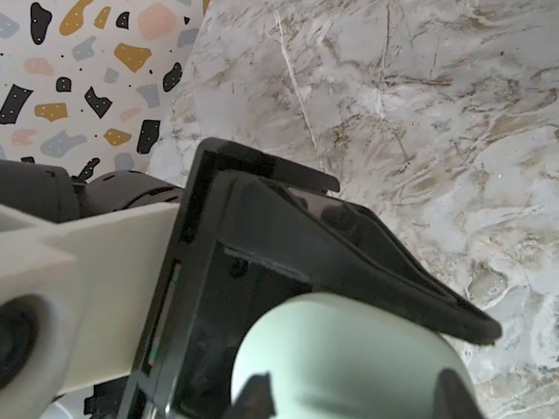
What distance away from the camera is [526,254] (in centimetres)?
36.2

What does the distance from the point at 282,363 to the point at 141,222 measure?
0.062 metres

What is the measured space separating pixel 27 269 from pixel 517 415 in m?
0.379

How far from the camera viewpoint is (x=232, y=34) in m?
0.656

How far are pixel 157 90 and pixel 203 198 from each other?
677 mm

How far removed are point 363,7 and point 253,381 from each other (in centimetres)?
48.9

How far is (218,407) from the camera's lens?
0.145 metres

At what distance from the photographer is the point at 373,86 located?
18.98 inches

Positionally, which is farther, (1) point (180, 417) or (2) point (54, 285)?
(1) point (180, 417)

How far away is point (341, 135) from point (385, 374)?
416 millimetres

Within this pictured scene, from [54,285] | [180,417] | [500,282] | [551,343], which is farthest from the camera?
[500,282]

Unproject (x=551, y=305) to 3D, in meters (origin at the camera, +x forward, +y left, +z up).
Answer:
(0.348, -0.217, -0.072)

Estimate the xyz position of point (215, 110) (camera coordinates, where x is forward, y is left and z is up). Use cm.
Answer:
(65.9, 8.6, 13.4)

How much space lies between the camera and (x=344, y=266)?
0.414 feet

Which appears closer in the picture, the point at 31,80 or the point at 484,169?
the point at 484,169

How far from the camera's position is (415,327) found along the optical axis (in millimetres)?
111

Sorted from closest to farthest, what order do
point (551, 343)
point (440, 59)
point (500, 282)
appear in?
point (551, 343) → point (500, 282) → point (440, 59)

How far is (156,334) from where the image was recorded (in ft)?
0.529

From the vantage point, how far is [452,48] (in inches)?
16.61

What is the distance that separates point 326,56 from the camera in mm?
532

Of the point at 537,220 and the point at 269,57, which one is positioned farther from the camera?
the point at 269,57

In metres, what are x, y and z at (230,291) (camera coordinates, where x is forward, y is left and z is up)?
(0.150, 0.014, -0.022)

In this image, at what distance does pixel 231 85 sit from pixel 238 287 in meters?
0.531
